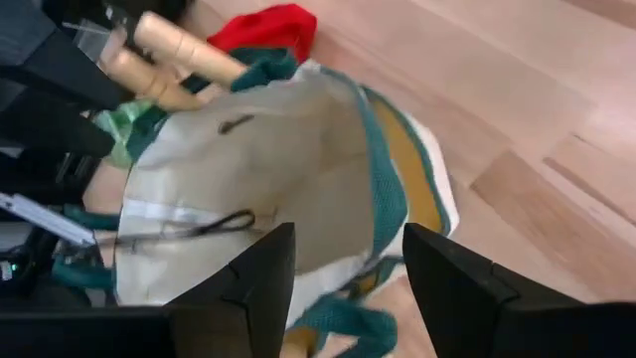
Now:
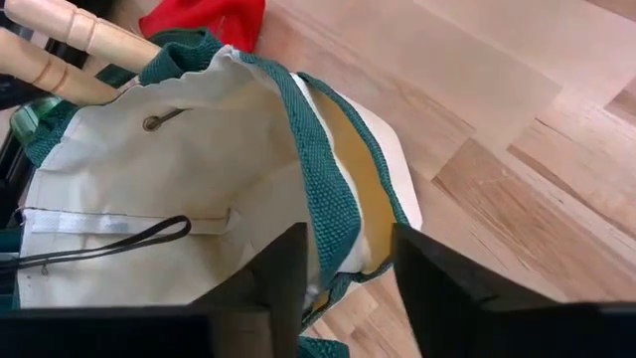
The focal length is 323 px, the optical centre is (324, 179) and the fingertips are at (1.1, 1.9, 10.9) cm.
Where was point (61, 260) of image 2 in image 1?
[145, 241]
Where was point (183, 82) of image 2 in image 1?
[264, 91]
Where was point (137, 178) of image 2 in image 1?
[209, 173]
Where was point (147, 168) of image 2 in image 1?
[216, 167]
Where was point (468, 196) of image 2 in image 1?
[504, 203]
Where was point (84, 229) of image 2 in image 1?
[164, 217]
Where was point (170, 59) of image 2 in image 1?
[261, 72]
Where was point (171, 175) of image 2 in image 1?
[235, 174]
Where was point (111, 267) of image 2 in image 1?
[182, 250]
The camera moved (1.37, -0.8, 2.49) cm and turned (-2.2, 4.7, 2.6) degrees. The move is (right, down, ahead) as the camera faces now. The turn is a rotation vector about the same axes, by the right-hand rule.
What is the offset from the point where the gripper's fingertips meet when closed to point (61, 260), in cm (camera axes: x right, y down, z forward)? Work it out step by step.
In image 1: (145, 241)
Lens distortion: small
Without the rotation = (145, 241) rotated by (2.2, -4.7, -2.6) degrees = (113, 240)
Disparity in x = 113 − 61 = 52 px
Pixels from centre = 113 − 324 = -211 px
Depth = (focal length × move right − pixels from centre × move ahead) / disparity = (323 × 1.37 − (-211) × 2.49) / 52 = (442.51 − (-525.39)) / 52 = 967.9 / 52 = 18.6 cm
Right of the camera ≈ -15.4 cm
Down from the camera ≈ 4.7 cm
From the fingertips = (right, down, depth) − fingertips = (-15.4, 4.7, 18.6) − (1.1, 1.9, 10.9) = (-16.5, 2.8, 7.7) cm
Would closing now pinch that exact spot? no
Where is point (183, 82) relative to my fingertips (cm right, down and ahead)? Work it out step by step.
In image 1: (264, 91)
Lens distortion: small
Without the rotation = (264, 91) rotated by (2.2, -4.7, -2.6) degrees = (231, 79)
Disparity in x = 231 − 183 = 48 px
Pixels from centre = 231 − 324 = -93 px
Depth = (focal length × move right − pixels from centre × move ahead) / disparity = (323 × 1.37 − (-93) × 2.49) / 48 = (442.51 − (-231.57)) / 48 = 674.08 / 48 = 14.0 cm
Right of the camera = (x − centre x) × depth / focal length = (183 − 324) × 14.0 / 323 = -6.1 cm
Down from the camera = (y − centre y) × depth / focal length = (82 − 179) × 14.0 / 323 = -4.2 cm
From the fingertips = (right, down, depth) − fingertips = (-6.1, -4.2, 14.0) − (1.1, 1.9, 10.9) = (-7.2, -6.1, 3.1) cm
Would closing now pinch that exact spot? no
